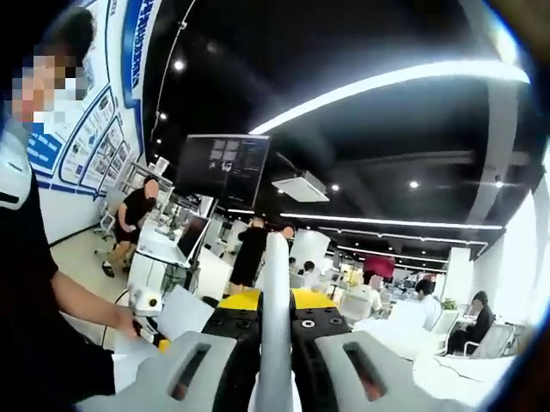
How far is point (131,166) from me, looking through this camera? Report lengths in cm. 377.5 centimetres
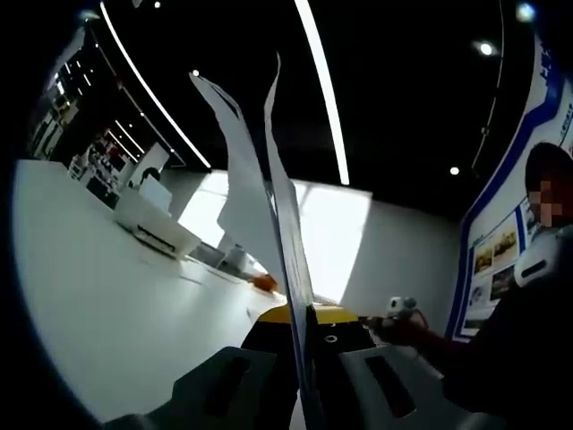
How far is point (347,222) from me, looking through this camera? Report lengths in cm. 278.9 centimetres
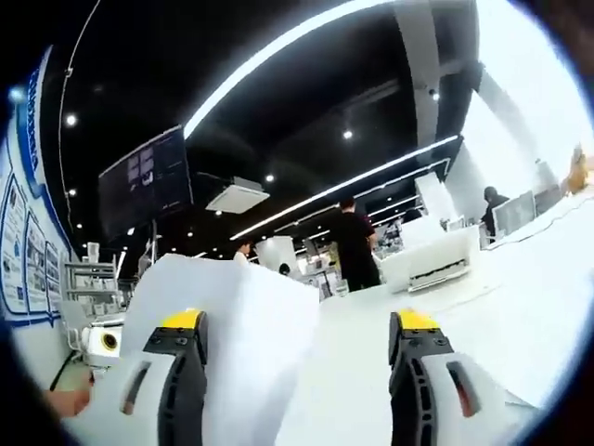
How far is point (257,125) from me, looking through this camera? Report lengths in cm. 241.3 centimetres
